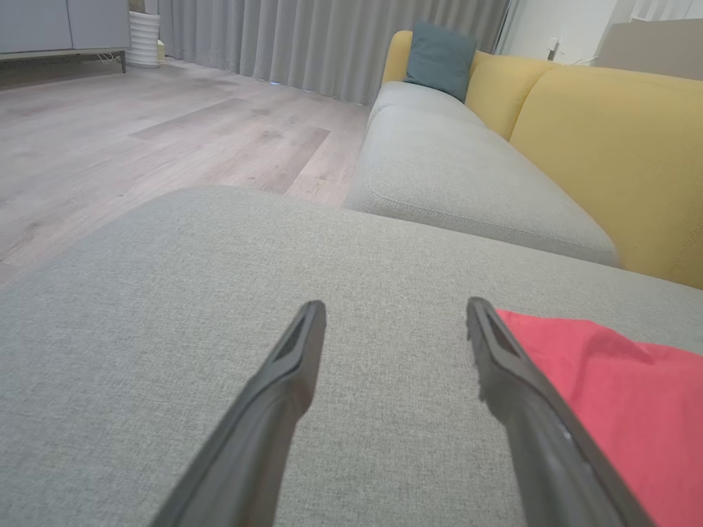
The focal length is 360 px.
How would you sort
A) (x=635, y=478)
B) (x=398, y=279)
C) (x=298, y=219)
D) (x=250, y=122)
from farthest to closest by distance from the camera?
(x=250, y=122) → (x=298, y=219) → (x=398, y=279) → (x=635, y=478)

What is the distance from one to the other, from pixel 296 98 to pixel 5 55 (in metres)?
1.817

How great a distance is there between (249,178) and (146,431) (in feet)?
4.485

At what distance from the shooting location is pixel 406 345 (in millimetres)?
266

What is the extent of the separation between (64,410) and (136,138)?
5.649 ft

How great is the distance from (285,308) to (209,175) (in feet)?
4.238

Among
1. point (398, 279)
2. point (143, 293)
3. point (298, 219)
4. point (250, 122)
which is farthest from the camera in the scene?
point (250, 122)

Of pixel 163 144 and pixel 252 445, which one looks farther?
pixel 163 144

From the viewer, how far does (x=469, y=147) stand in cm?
99.1

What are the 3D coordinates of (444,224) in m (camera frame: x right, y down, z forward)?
(0.171, -0.072, 0.649)

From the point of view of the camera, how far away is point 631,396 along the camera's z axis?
0.213 metres

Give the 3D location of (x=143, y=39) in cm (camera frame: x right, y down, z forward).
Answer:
(-152.0, -165.2, 280.7)

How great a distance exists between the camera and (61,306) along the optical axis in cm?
26.8

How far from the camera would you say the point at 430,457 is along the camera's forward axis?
0.199 meters

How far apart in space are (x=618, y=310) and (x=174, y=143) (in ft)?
5.820

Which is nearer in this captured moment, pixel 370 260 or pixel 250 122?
pixel 370 260

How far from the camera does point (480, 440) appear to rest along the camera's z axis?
0.210 meters

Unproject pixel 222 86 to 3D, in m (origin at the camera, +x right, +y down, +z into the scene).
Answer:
(-0.991, -1.376, 2.944)

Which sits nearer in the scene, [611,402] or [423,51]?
[611,402]

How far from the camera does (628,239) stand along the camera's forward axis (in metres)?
0.703

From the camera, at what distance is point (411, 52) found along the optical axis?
2.541 meters

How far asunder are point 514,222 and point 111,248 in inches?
23.98

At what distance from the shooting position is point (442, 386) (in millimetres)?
239
